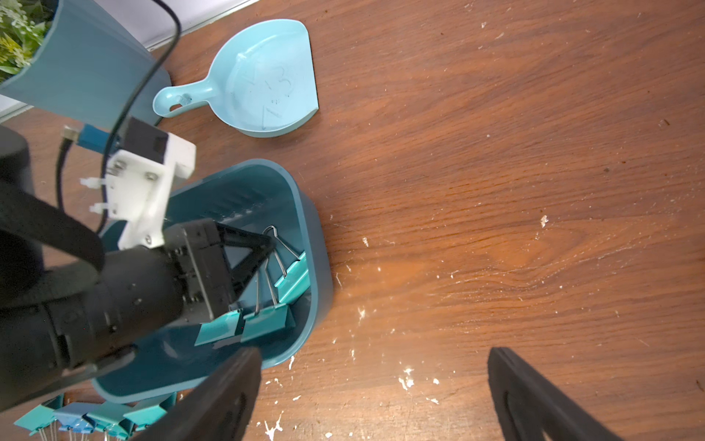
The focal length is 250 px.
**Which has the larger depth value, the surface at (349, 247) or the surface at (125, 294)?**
the surface at (349, 247)

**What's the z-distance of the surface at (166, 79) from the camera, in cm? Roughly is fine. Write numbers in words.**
thirty-five centimetres

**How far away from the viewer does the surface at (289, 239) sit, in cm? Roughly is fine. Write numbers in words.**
twenty-eight centimetres

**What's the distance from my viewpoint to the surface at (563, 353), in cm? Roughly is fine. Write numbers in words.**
twenty-one centimetres

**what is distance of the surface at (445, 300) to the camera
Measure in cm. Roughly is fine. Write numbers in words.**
twenty-three centimetres

